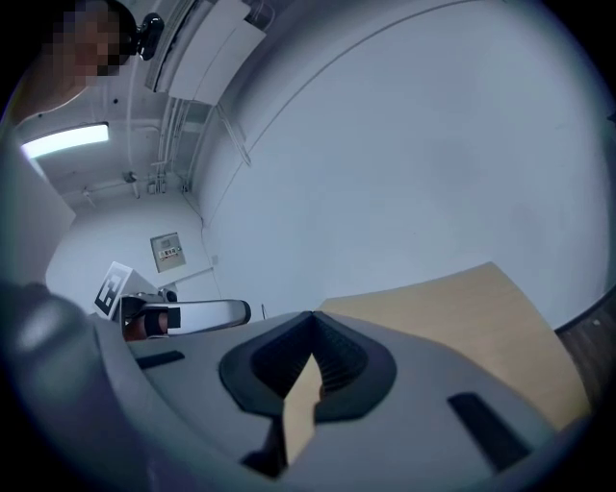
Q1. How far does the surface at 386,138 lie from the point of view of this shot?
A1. 53.6 cm

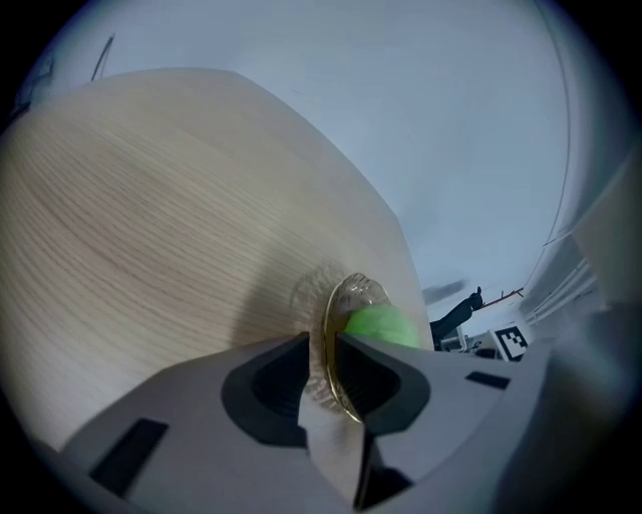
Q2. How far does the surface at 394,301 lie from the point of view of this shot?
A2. 27.1 cm

